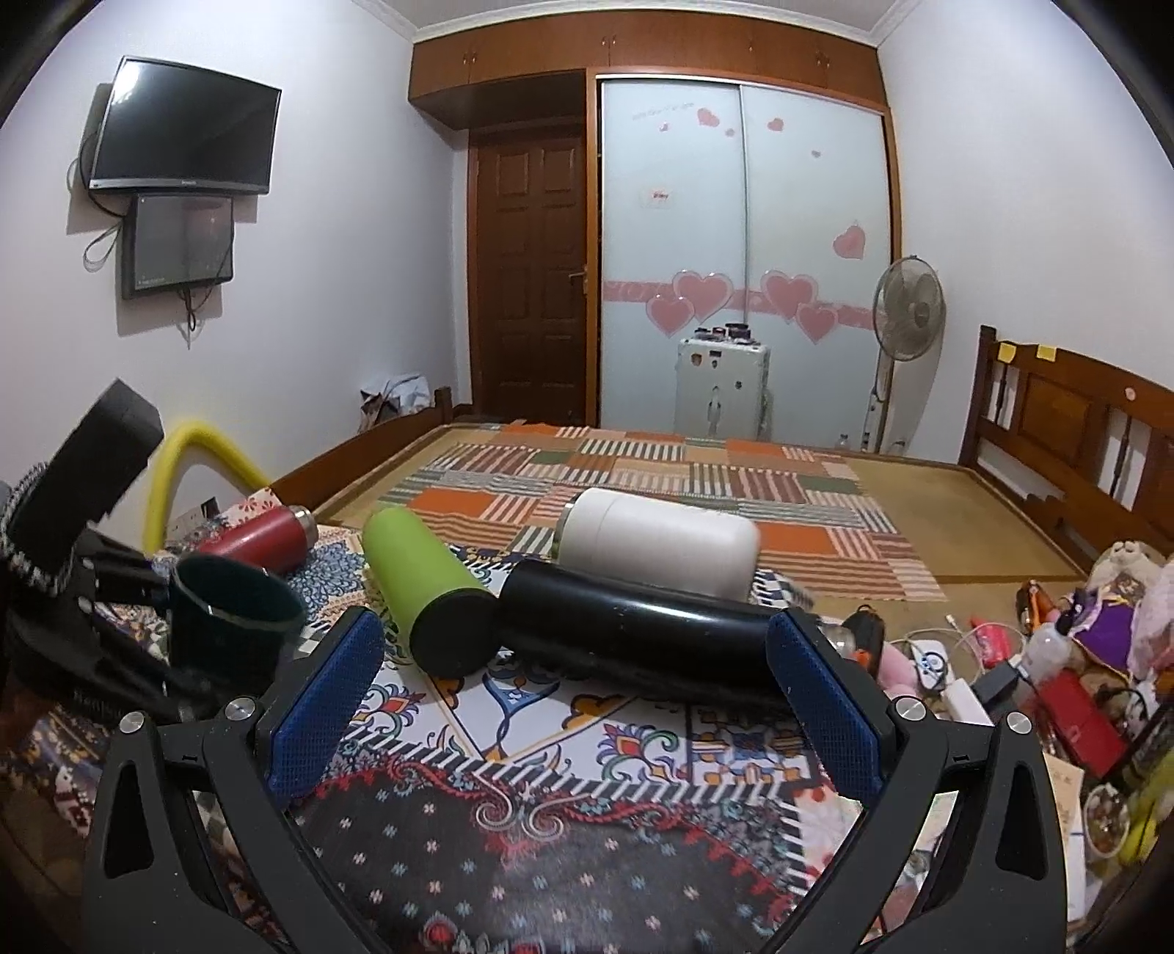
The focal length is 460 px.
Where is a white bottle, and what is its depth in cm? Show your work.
Position in the image: (613, 534)
Endpoints: (558, 524), (757, 561)
Size in pixels = √((757 − 558)² + (561 − 524)²) = 202 px
Actual size ≈ 13.8 cm
Depth = focal length × actual size ÷ size in pixels = 460 × 13.8 ÷ 202 = 31.4 cm
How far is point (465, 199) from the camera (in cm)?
247.1
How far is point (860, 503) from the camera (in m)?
0.931
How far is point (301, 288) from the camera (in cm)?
141.5
